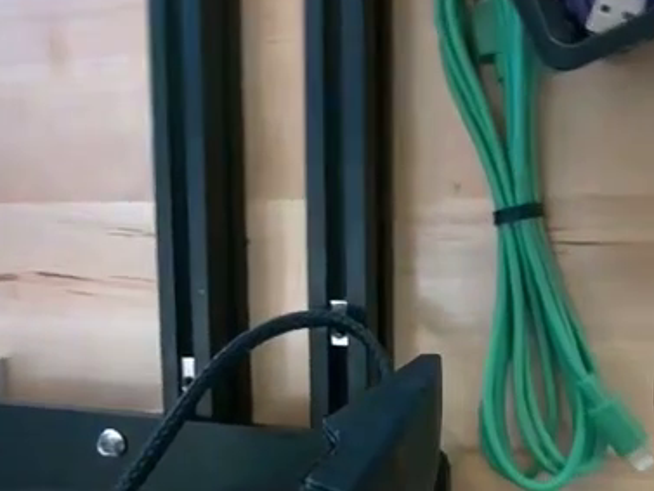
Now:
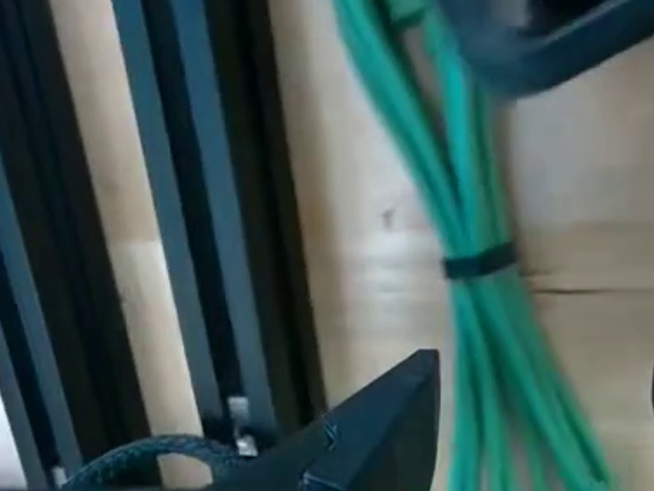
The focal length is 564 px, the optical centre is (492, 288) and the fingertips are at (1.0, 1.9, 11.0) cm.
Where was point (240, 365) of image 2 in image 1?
[346, 280]
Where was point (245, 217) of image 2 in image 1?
[363, 177]
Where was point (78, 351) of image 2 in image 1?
[228, 273]
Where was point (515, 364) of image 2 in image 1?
[540, 288]
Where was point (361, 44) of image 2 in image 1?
[456, 64]
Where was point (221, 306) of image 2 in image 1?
[336, 239]
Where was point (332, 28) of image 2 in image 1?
[435, 53]
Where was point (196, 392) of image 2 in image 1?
[309, 300]
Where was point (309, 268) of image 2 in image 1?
[395, 223]
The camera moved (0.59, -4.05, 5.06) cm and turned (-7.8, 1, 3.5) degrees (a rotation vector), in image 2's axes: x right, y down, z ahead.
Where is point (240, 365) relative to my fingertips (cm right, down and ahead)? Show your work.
Match in image 1: (346, 280)
Lens distortion: small
Corrected for the turn = (346, 280) rotated by (7.8, -1, -3.5) degrees = (331, 212)
Disparity in y = 212 − 365 = -153 px
Pixels from centre = 212 − 288 = -76 px
Depth = (focal length × move down − pixels from centre × move ahead) ÷ disparity = (564 × (-4.05) − (-76) × 5.06) ÷ (-153) = (-2284.2 − (-384.56)) ÷ (-153) = -1899.64 ÷ (-153) = 12.4 cm
Right of the camera = (x − centre x) × depth ÷ focal length = (240 − 492) × 12.4 ÷ 564 = -5.5 cm
Down from the camera = (y − centre y) × depth ÷ focal length = (365 − 288) × 12.4 ÷ 564 = 1.7 cm
Offset = (right, down, depth) − fingertips = (-5.5, 1.7, 12.4) − (1.0, 1.9, 11.0) = (-6.5, -0.2, 1.4) cm
Between the fingers? no
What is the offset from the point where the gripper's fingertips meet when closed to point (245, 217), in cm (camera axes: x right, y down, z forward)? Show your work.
Match in image 1: (363, 177)
Lens distortion: small
Corrected for the turn = (363, 177) rotated by (7.8, -1, -3.5) degrees = (338, 103)
Disparity in y = 103 − 217 = -114 px
Pixels from centre = 103 − 288 = -185 px
Depth = (focal length × move down − pixels from centre × move ahead) ÷ disparity = (564 × (-4.05) − (-185) × 5.06) ÷ (-114) = (-2284.2 − (-936.1)) ÷ (-114) = -1348.1 ÷ (-114) = 11.8 cm
Right of the camera = (x − centre x) × depth ÷ focal length = (245 − 492) × 11.8 ÷ 564 = -5.2 cm
Down from the camera = (y − centre y) × depth ÷ focal length = (217 − 288) × 11.8 ÷ 564 = -1.5 cm
Offset = (right, down, depth) − fingertips = (-5.2, -1.5, 11.8) − (1.0, 1.9, 11.0) = (-6.2, -3.4, 0.8) cm
Between the fingers? no
